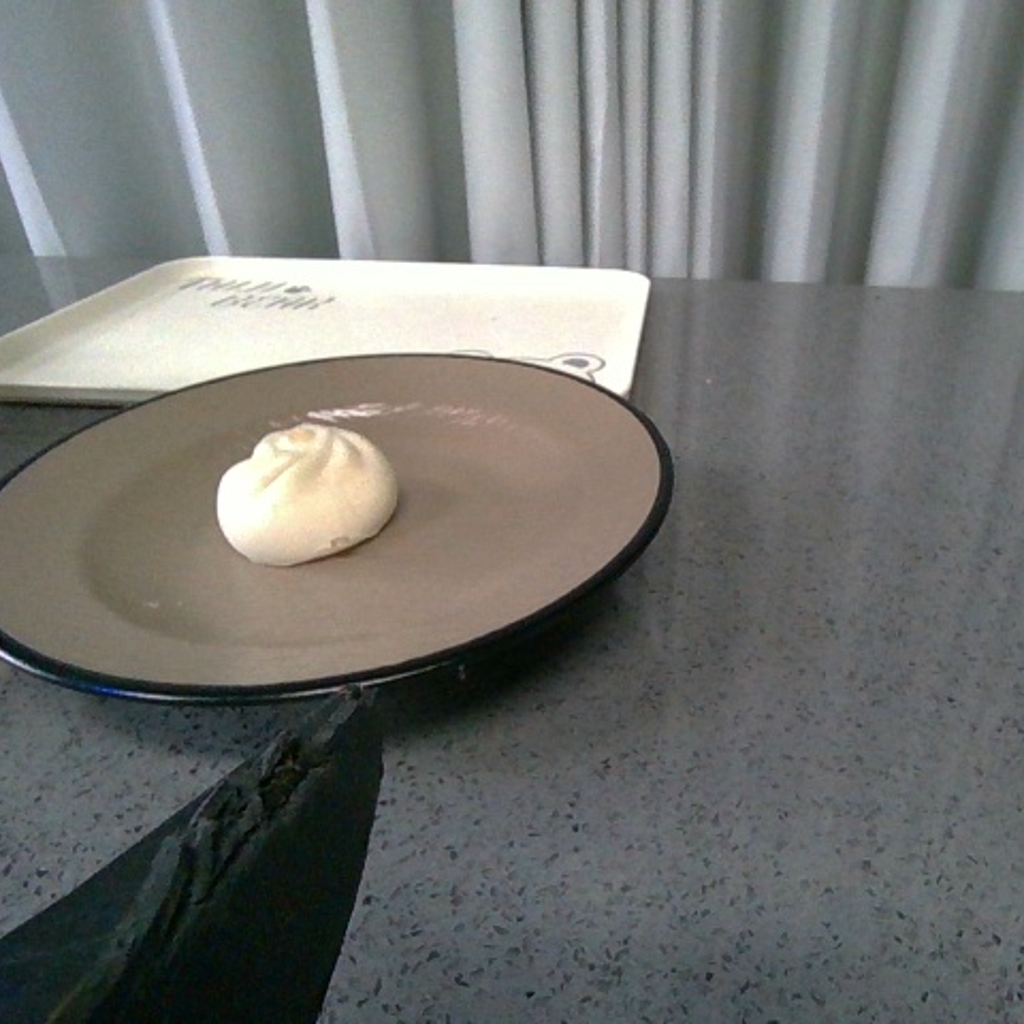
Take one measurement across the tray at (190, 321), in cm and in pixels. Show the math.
Actual span: about 40.2 cm
Edges: (8, 334), (640, 323)
Span in pixels = sqrt((640 - 8)^2 + (334 - 323)^2) = 632 px
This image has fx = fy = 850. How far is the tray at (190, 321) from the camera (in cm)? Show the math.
Distance from the camera = focal length * actual span / span in pixels = 850 * 40.2 / 632 = 54.1 cm
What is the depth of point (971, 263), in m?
0.72
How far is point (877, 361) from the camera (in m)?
0.54
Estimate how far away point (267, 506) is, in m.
0.27
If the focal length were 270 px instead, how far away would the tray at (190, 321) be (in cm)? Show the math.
Distance from the camera = focal length * actual span / span in pixels = 270 * 40.2 / 632 = 17.2 cm
